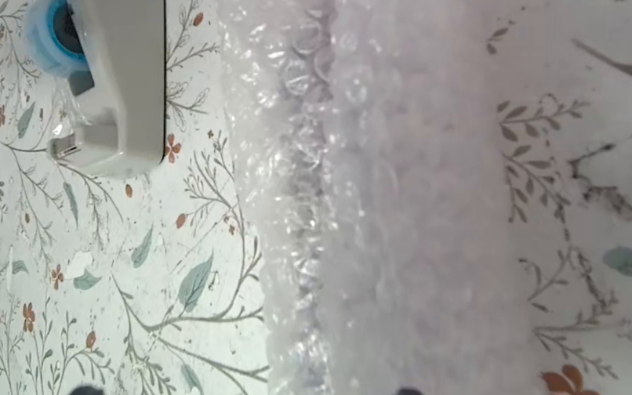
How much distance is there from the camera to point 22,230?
368 mm

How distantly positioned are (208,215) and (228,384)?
0.227 ft

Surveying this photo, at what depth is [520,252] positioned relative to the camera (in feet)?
0.551

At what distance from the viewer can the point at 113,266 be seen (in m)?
0.295

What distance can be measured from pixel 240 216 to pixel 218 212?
0.015m

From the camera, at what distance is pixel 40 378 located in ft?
1.106

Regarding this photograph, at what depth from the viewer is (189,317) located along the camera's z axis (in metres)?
0.255

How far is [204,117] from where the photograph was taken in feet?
0.838

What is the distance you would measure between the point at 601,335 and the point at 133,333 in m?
0.214

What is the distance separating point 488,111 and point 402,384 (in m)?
0.077

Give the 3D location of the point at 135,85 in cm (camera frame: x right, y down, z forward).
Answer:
(-9.5, -5.4, 26.0)

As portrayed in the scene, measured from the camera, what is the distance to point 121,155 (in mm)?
257

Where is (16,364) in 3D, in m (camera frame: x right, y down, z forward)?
(-0.210, 0.108, 0.360)

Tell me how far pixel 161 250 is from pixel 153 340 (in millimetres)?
42

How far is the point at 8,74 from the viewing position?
40.5 centimetres

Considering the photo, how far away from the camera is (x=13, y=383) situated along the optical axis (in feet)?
1.180

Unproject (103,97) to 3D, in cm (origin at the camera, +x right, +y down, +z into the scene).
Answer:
(-11.1, -4.8, 25.6)

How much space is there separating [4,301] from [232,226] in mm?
247
